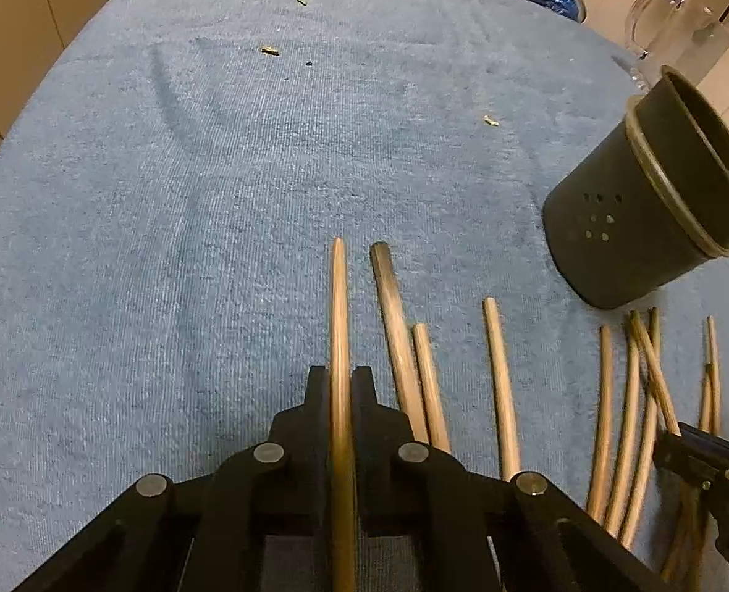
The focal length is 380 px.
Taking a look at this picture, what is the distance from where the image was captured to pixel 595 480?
132 millimetres

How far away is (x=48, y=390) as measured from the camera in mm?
103

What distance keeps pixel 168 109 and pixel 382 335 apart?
153 mm

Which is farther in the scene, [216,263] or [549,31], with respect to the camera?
[549,31]

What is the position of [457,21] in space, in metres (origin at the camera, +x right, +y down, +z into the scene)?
(0.082, -0.227, 0.250)

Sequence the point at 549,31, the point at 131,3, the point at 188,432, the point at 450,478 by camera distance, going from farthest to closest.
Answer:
1. the point at 549,31
2. the point at 131,3
3. the point at 188,432
4. the point at 450,478

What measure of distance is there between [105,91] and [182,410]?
0.596 ft

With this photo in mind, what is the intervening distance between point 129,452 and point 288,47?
226 mm

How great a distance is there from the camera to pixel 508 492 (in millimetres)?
66

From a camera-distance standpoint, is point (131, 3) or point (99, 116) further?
point (131, 3)

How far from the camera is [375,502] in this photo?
0.215ft

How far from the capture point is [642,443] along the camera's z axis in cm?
14.5

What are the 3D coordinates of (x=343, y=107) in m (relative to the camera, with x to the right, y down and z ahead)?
(-0.010, -0.098, 0.179)

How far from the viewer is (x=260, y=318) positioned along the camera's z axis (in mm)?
132

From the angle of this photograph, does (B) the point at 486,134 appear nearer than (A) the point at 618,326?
No

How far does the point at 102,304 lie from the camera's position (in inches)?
4.72

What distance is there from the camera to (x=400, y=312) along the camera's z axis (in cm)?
14.1

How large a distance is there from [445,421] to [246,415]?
7.1 cm

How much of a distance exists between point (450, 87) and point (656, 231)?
15.1cm

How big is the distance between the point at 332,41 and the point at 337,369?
0.201 m

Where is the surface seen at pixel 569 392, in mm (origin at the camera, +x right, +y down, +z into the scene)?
(92, 43, 148)

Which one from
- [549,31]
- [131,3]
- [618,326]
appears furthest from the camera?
[549,31]

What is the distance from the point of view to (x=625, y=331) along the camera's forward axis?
0.551 feet
